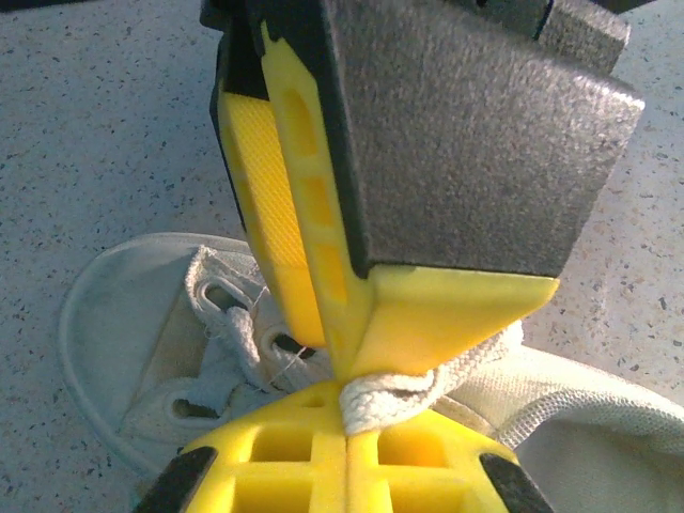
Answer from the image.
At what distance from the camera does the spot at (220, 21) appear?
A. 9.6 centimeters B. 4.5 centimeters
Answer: A. 9.6 centimeters
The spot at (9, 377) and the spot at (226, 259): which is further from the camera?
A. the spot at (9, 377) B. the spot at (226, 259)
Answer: A. the spot at (9, 377)
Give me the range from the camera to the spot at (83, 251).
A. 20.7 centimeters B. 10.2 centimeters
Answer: A. 20.7 centimeters
